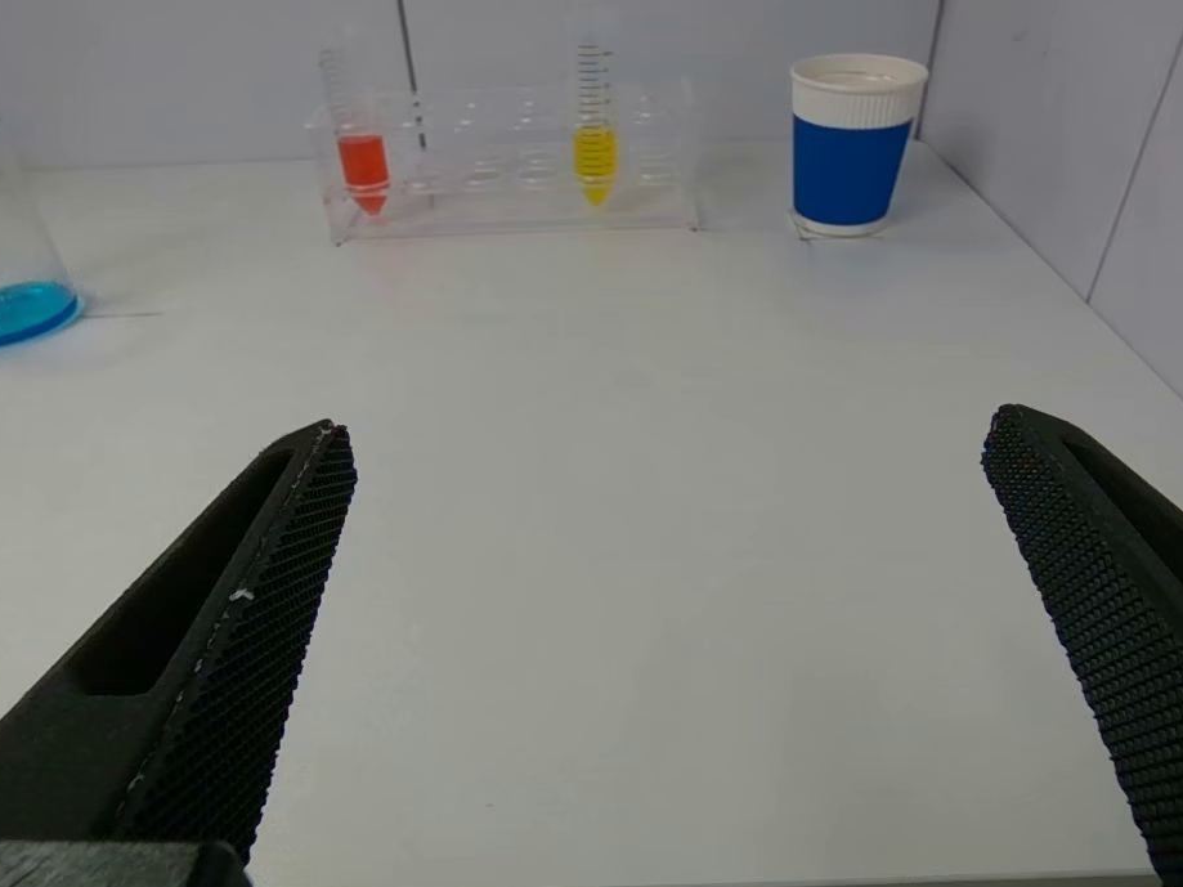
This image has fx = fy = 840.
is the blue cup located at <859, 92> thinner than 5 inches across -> yes
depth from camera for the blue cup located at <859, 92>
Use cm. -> about 45.5 centimetres
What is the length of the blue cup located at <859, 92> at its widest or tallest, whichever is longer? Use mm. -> about 107 millimetres
